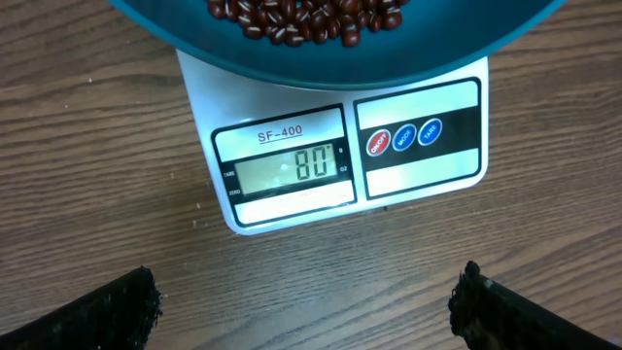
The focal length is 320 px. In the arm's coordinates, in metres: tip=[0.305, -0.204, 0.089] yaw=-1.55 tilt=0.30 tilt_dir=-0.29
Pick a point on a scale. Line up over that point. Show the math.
Scale: pixel (292, 204)
Going straight down, the gripper lands at: (297, 210)
Error right in the image ≈ -0.003 m
Error up in the image ≈ 0.004 m
Image right, in the arm's axes = (cos(yaw), sin(yaw)) = (cos(-1.55), sin(-1.55)) = (0.021, -1.000)
Image up, in the arm's axes = (-sin(yaw), cos(yaw)) = (1.000, 0.021)
Move = error right * image right + error up * image up = -0.003 * (0.021, -1.000) + 0.004 * (1.000, 0.021) = (0.004, 0.003) m
Goal = tip + move = (0.305, -0.204) + (0.004, 0.003) = (0.309, -0.201) m
Length of the move = sqrt(0.004^2 + 0.003^2) = 0.005 m
Lined up before moving (within 0.02 m)? 0.005 < 0.02, so yes
